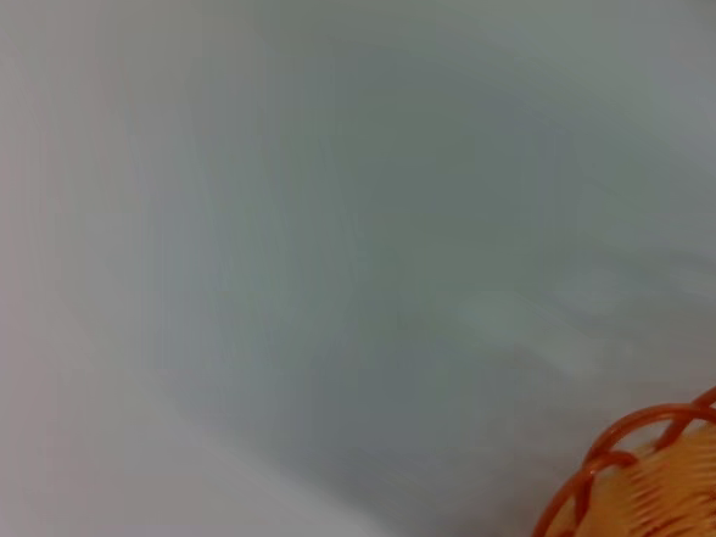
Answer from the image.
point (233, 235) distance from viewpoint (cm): 24.3
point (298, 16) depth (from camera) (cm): 26.7
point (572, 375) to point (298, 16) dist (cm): 15.5
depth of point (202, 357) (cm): 23.2
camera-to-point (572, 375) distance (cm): 22.3
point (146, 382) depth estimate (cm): 23.1
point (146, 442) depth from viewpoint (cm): 22.5
